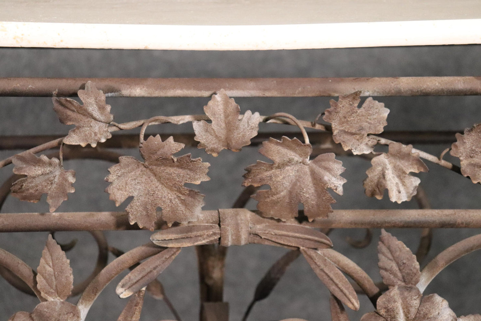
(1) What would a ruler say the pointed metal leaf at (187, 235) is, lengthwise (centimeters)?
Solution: roughly 5.5 cm
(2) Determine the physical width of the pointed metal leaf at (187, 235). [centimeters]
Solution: roughly 1.7 cm
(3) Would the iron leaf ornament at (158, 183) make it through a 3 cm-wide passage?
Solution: no
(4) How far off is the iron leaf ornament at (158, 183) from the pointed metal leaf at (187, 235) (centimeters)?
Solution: roughly 5.0 cm
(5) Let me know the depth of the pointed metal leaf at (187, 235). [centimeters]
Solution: roughly 51.7 cm
